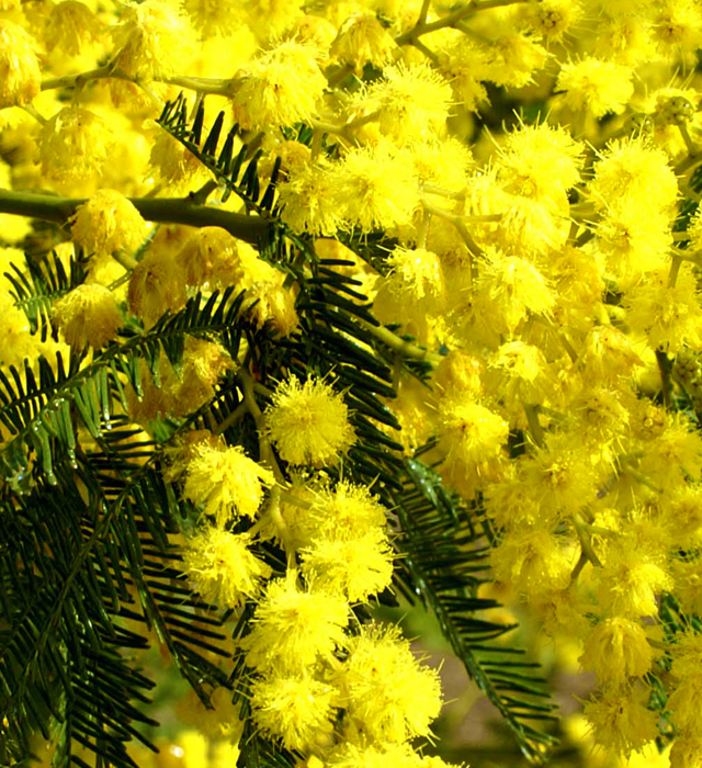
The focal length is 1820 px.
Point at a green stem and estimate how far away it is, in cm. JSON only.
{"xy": [123, 76], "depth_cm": 15.6}
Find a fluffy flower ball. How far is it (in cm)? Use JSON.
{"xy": [226, 482], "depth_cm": 14.1}
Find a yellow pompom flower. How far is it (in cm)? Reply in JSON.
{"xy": [387, 687], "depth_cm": 13.6}
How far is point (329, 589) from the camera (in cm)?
13.9
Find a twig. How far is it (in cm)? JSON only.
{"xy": [402, 345], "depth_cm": 16.5}
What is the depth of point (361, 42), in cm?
16.1
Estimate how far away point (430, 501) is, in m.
0.184
